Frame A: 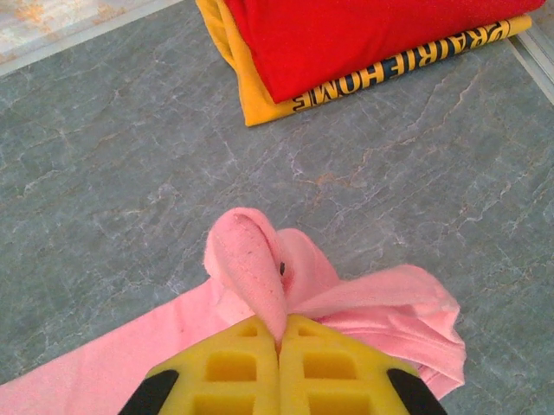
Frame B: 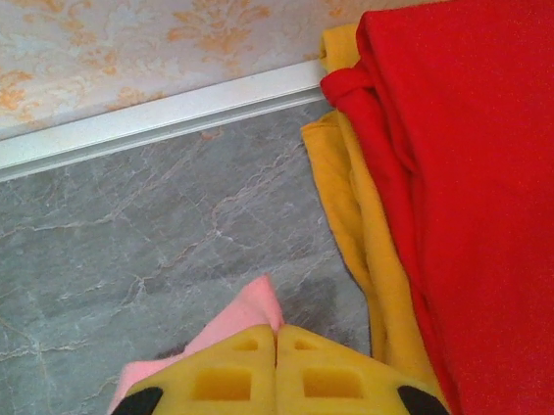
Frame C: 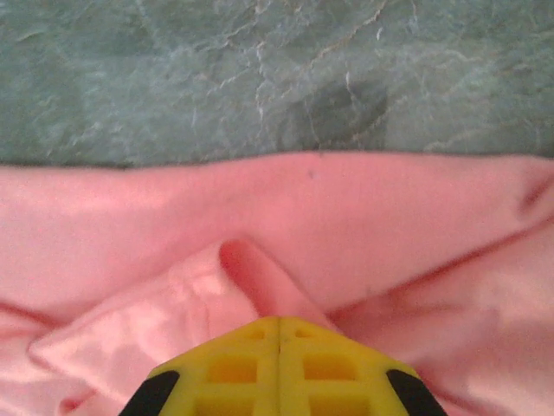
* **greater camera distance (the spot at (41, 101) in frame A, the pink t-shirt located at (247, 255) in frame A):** The spot at (41, 101) in frame A.
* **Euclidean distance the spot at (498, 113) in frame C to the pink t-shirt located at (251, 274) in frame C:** 8.6 cm.
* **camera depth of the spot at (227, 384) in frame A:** 5.9 cm.
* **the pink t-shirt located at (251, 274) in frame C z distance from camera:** 10.6 cm.
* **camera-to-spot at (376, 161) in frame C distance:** 9.8 cm.
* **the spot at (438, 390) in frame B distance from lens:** 17.9 cm.
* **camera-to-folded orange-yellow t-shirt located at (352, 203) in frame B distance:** 21.0 cm.
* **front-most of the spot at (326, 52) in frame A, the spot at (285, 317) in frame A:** The spot at (285, 317) in frame A.
